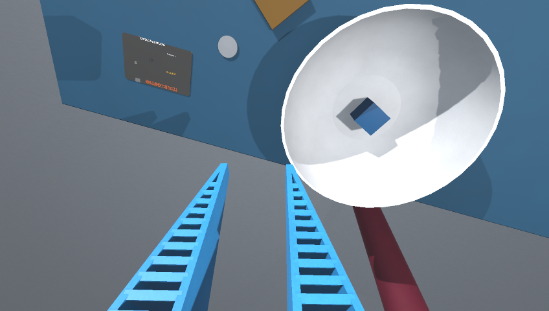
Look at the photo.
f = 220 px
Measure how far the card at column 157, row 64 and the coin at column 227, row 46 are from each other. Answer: 9.3 cm
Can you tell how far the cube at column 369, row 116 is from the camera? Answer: 23.8 cm
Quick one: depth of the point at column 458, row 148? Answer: 22.5 cm
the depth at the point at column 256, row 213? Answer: 116.9 cm
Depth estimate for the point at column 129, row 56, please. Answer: 26.9 cm
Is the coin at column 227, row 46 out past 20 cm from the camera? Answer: yes
